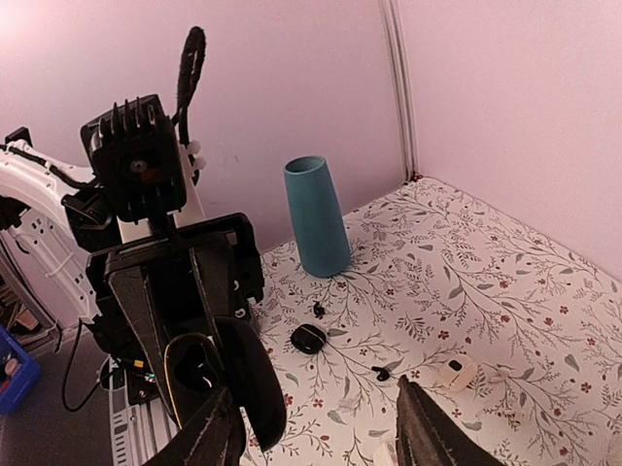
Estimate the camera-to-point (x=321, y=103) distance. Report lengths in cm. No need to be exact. Approximately 70 centimeters.
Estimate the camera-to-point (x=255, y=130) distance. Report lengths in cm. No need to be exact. Approximately 66 centimeters.
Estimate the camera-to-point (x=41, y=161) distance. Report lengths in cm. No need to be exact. Approximately 29 centimeters.
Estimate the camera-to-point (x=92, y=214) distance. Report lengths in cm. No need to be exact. Approximately 25 centimeters.
